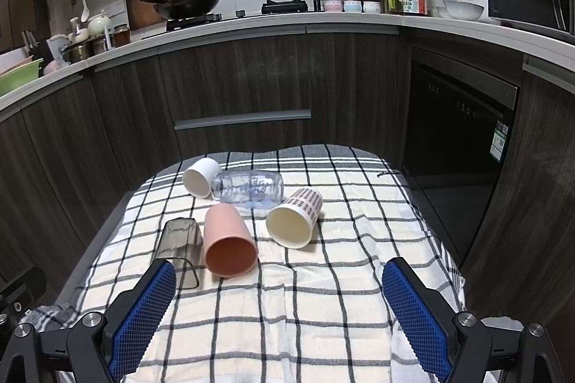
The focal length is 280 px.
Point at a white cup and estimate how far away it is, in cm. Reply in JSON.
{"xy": [201, 177], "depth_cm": 53.4}
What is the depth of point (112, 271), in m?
0.397
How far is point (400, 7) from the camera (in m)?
0.937
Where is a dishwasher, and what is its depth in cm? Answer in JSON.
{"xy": [456, 127], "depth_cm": 67.4}
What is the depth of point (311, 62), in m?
0.993
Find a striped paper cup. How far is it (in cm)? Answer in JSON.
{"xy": [294, 219], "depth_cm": 40.6}
